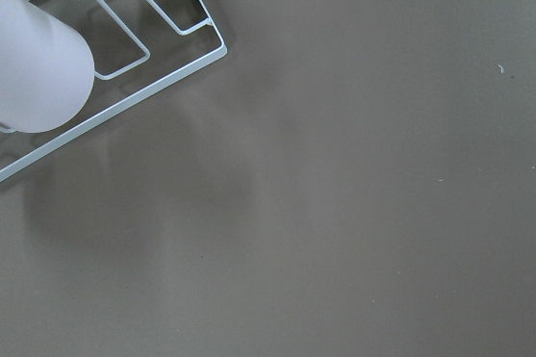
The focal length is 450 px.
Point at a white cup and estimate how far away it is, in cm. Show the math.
Pixel: (45, 57)
Edges: (47, 12), (47, 130)
Apparent size = 130 - 12 = 118 px
Real size ≈ 6.9 cm
Distance = focal length × real size / apparent size = 450 × 6.9 / 118 = 26.3 cm
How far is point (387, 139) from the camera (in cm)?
36.4
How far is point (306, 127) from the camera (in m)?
0.366
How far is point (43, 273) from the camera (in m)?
0.360
